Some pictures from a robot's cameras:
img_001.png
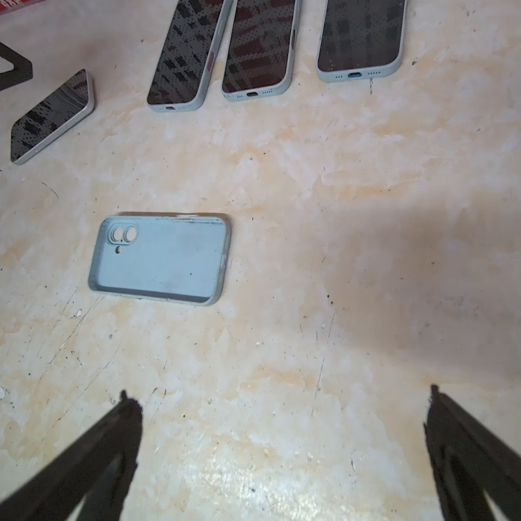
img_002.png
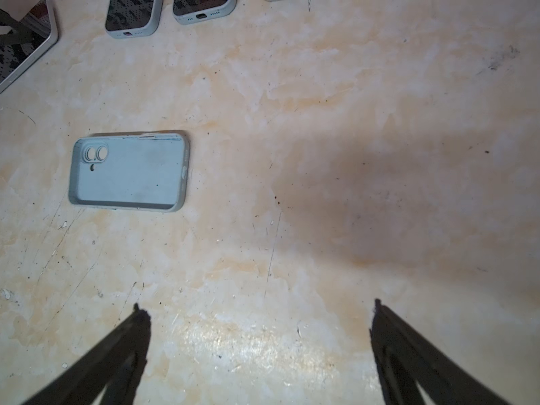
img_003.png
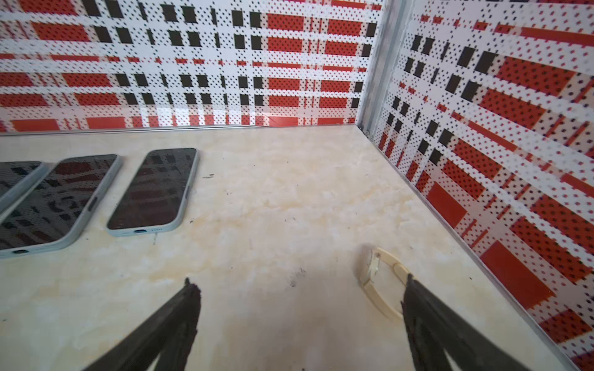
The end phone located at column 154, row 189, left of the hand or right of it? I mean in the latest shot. Left.
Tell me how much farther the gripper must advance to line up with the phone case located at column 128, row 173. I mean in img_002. 172 mm.
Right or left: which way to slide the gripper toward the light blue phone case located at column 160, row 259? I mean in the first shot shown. Left.
